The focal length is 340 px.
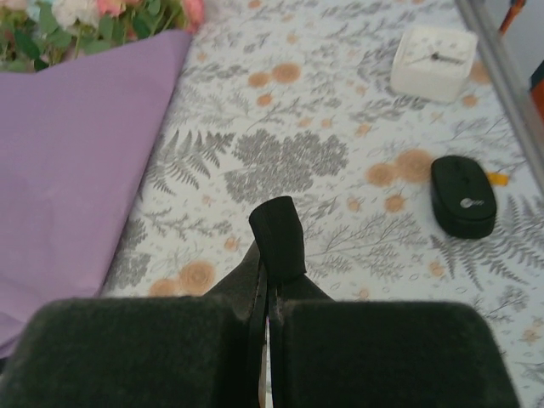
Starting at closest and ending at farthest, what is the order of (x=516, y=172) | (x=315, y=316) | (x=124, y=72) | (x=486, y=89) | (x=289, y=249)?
(x=315, y=316)
(x=289, y=249)
(x=516, y=172)
(x=486, y=89)
(x=124, y=72)

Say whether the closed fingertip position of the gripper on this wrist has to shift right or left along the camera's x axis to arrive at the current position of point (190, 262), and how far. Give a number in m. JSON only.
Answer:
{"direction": "left", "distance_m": 0.092}

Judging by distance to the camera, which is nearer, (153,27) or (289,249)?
(289,249)

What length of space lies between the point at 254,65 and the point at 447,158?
0.293 meters

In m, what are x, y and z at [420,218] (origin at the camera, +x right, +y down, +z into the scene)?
(0.161, 0.017, 0.365)

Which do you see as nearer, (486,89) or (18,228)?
(18,228)

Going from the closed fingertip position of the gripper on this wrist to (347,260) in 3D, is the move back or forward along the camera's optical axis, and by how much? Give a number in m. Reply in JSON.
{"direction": "forward", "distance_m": 0.207}

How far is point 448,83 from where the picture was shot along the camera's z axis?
1.317ft

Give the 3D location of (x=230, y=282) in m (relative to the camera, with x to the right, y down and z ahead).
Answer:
(-0.012, 0.022, 0.093)

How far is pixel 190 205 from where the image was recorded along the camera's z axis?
1.331ft

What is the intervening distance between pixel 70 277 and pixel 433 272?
375 mm

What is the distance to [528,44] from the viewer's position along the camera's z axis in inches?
17.91

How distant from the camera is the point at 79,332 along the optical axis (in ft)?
0.106

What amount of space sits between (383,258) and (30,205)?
0.411 m

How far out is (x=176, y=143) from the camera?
446 mm

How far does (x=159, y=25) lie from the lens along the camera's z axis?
50.2 centimetres

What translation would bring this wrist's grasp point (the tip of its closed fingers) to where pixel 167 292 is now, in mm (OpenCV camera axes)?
(-115, 80, 217)

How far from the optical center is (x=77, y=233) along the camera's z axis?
374mm

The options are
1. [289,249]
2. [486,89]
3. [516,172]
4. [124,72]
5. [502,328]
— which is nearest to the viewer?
[289,249]

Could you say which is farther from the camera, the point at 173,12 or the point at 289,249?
the point at 173,12

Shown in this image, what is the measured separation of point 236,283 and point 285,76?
1.408ft

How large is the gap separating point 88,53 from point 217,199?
0.324m

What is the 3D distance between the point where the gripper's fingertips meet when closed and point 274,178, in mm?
262

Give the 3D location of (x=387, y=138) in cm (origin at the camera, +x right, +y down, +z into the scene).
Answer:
(14.0, -7.9, 41.0)

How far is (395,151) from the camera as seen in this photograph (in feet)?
1.317

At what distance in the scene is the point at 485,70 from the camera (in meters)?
0.438

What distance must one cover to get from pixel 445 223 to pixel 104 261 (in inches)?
14.50
